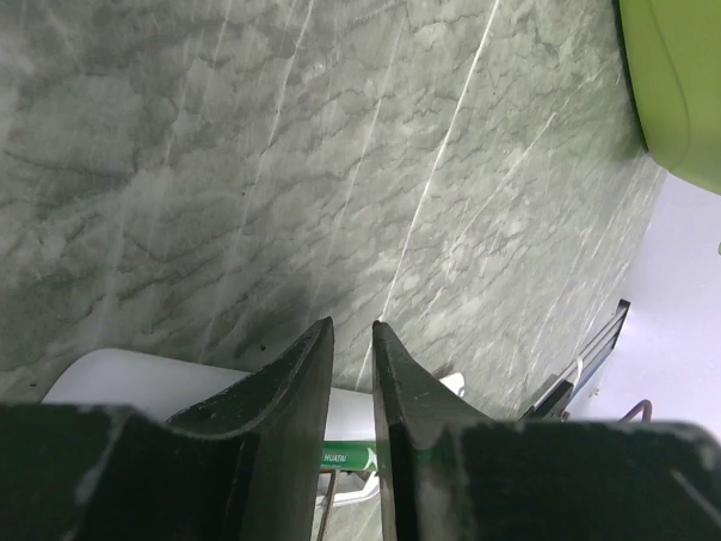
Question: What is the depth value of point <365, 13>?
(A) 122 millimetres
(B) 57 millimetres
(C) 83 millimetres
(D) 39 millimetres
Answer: (A) 122 millimetres

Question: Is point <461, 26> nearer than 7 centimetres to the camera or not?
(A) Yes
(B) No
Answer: (B) No

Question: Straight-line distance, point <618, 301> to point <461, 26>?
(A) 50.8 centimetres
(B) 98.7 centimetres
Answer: (A) 50.8 centimetres

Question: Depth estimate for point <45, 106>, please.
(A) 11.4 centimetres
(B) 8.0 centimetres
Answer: (B) 8.0 centimetres

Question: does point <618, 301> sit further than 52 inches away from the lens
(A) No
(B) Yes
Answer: (A) No

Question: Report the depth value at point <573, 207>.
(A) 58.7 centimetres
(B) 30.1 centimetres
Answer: (B) 30.1 centimetres

